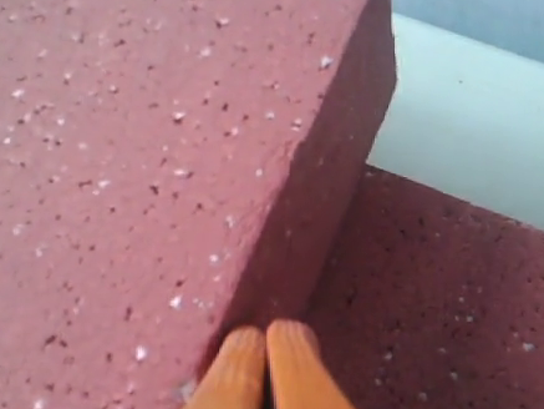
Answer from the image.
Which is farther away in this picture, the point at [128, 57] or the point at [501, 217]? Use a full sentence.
In this photo, of the point at [128, 57] and the point at [501, 217], the more distant one is the point at [501, 217].

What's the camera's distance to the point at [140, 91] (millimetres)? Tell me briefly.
The point at [140, 91] is at a depth of 134 millimetres.

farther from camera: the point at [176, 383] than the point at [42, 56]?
no

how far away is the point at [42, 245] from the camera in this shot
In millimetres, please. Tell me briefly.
The point at [42, 245] is at a depth of 127 millimetres.

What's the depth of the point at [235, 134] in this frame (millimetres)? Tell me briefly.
The point at [235, 134] sits 129 millimetres from the camera.

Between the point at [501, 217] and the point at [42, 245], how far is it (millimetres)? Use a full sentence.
The actual distance between the point at [42, 245] and the point at [501, 217] is close to 134 millimetres.

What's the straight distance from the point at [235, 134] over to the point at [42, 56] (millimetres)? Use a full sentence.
The Euclidean distance from the point at [235, 134] to the point at [42, 56] measures 49 millimetres.

